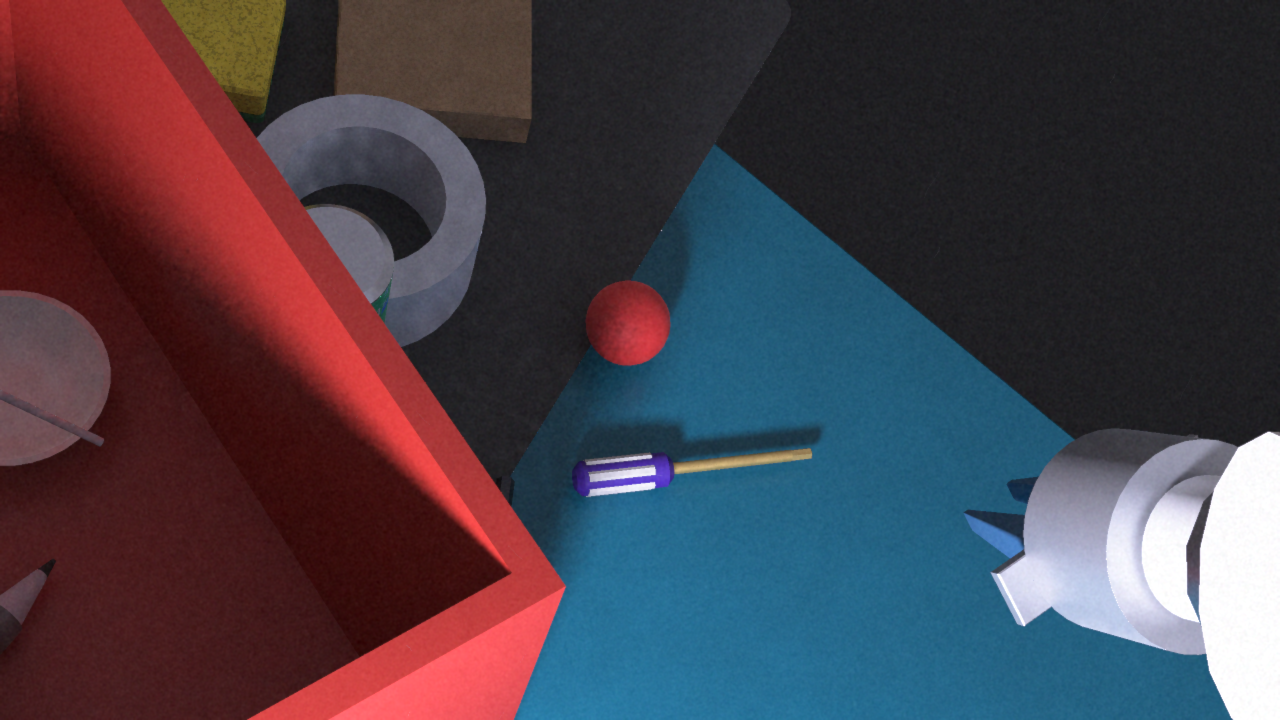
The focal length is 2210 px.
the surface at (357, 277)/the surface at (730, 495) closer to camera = surface at (357, 277)
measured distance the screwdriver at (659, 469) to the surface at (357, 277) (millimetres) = 190
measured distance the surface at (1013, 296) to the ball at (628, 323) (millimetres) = 1072
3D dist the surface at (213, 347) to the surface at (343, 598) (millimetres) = 119
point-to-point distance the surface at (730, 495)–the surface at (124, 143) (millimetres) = 319
